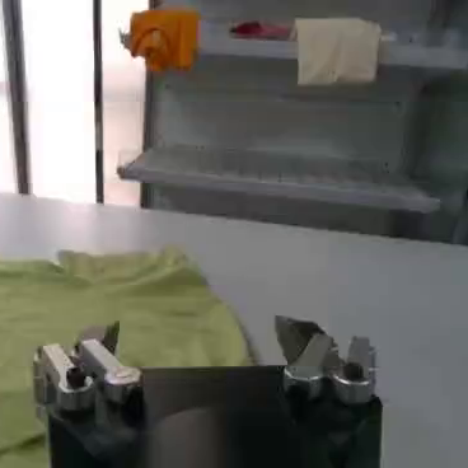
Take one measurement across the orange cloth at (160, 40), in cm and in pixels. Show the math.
Real span ~ 17.8 cm
Edge pixels: (131, 40), (197, 40)
Span in pixels = 197 - 131 = 66 px
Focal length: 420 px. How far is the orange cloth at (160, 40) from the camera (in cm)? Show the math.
Distance from the camera = focal length * real span / span in pixels = 420 * 17.8 / 66 = 113.3 cm
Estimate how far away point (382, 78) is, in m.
1.369
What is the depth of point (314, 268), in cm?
52.7
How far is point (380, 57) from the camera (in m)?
1.048
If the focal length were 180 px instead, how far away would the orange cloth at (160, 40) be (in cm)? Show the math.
Distance from the camera = focal length * real span / span in pixels = 180 * 17.8 / 66 = 48.5 cm
